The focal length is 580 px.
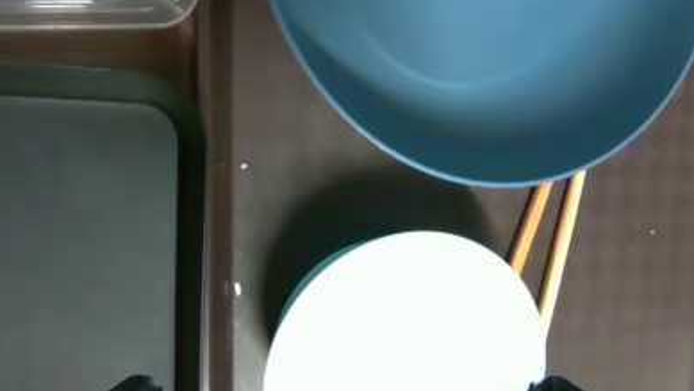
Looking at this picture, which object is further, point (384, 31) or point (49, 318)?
point (384, 31)

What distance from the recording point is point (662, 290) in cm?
32.2

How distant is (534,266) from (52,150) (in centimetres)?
23.0

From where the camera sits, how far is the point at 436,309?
27.2cm

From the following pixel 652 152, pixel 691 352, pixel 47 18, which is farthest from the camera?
pixel 691 352

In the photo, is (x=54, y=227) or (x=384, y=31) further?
(x=384, y=31)

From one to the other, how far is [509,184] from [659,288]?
0.151 meters

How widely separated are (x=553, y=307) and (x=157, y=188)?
0.206m

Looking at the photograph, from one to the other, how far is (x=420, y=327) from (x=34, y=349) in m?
0.167

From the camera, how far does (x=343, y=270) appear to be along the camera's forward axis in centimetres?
24.5

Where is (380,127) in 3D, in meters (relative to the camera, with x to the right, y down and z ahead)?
(0.014, -0.027, 0.234)

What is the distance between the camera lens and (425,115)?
266 millimetres

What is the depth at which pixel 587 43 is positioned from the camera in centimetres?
27.6

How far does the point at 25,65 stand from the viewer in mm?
222

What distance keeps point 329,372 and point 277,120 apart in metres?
0.115

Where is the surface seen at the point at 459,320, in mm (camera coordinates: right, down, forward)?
(53, 59, 272)

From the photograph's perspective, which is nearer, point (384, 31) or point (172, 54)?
point (172, 54)

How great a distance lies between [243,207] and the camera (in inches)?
9.91

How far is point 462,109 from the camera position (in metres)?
0.274

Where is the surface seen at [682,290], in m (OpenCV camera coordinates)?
(0.189, 0.054, 0.326)

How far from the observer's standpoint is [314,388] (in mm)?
259

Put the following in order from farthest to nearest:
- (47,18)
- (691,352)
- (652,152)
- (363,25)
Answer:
(691,352)
(652,152)
(363,25)
(47,18)

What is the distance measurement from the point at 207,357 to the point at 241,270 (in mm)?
40
